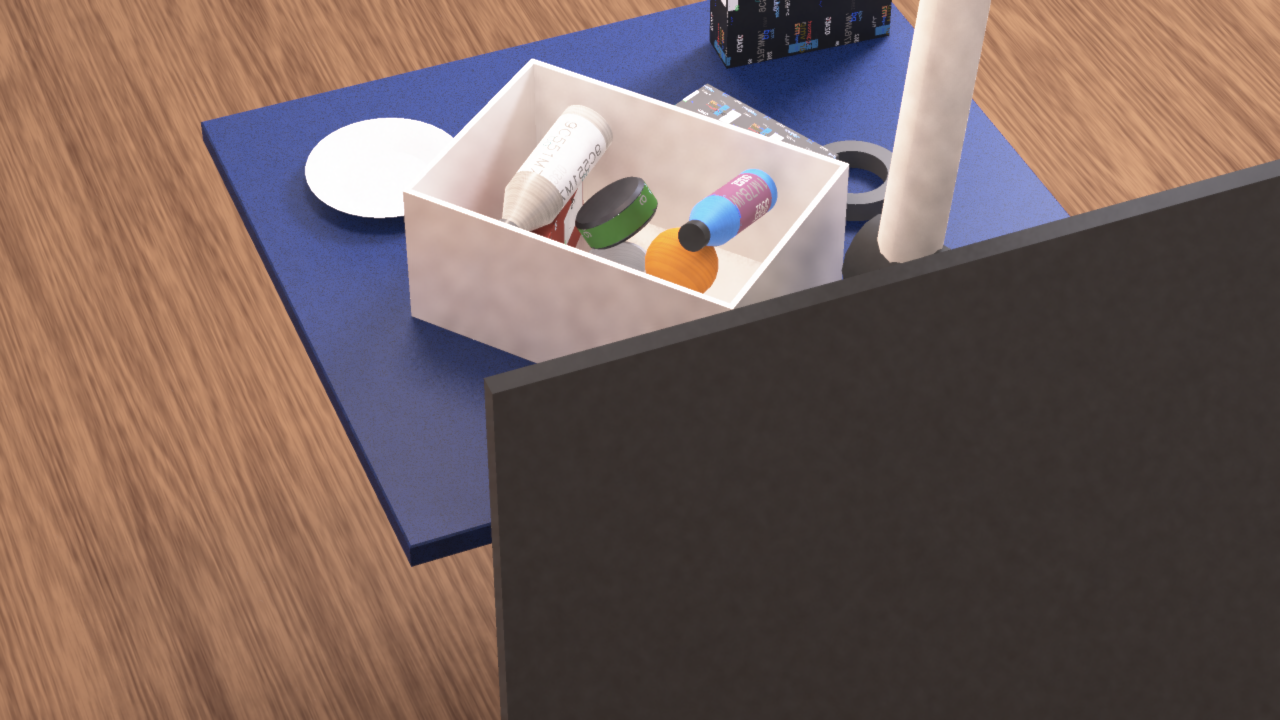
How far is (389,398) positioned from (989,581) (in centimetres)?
66.6

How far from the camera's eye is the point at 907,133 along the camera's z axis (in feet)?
9.050

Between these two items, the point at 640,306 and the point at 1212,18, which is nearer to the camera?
the point at 640,306

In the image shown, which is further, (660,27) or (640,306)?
(660,27)

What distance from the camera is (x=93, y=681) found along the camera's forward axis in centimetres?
366.9

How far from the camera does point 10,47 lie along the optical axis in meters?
4.701

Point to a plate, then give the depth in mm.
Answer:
(372, 164), 3191 mm

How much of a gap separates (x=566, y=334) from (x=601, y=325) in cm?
5.1

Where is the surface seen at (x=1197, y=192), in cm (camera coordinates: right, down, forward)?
(47.5, -14.3, 241.2)

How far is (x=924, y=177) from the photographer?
2773mm

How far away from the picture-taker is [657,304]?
2.804 meters

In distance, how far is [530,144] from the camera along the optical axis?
10.218 feet

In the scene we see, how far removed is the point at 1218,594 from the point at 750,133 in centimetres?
67.4

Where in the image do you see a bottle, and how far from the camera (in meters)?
[556, 168], 2.932 meters

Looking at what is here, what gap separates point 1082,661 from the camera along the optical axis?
2.775 metres

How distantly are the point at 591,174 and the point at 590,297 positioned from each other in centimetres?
30.2

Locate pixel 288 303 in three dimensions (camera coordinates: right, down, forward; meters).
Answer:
(-0.376, -0.060, 3.029)

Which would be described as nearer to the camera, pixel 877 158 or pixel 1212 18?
pixel 877 158

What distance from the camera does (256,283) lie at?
167.53 inches
